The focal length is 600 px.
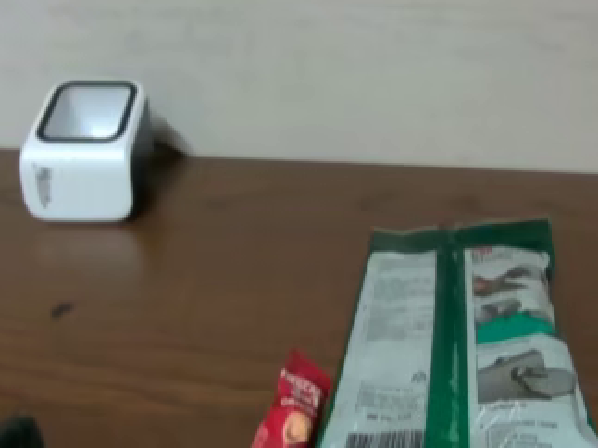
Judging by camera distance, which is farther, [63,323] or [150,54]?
[150,54]

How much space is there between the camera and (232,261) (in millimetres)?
461

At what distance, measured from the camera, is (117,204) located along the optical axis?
19.84 inches

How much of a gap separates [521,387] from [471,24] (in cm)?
38.3

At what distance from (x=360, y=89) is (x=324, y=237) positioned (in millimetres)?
179

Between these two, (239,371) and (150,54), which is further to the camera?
(150,54)

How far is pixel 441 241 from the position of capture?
1.493ft

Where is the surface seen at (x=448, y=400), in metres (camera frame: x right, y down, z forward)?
(0.074, 0.086, 0.286)

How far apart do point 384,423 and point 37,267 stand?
296 millimetres

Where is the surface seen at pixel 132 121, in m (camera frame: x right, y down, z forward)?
(-0.139, -0.086, 0.519)

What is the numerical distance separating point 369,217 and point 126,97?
238 millimetres

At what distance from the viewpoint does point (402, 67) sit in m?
0.578

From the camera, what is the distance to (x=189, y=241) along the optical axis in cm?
48.7

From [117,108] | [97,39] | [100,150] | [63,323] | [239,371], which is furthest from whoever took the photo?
[97,39]

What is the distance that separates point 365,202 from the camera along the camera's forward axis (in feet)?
1.791

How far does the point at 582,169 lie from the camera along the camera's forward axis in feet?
1.980

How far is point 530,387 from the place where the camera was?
0.906 ft

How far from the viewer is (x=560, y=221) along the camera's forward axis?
1.691 feet

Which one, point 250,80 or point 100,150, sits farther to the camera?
point 250,80

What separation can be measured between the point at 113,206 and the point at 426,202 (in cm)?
27.1

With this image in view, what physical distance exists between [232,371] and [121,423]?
0.067 m

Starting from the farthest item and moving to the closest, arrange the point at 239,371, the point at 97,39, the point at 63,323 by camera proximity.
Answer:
1. the point at 97,39
2. the point at 63,323
3. the point at 239,371

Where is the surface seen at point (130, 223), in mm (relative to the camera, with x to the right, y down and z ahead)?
(-140, 0, 516)
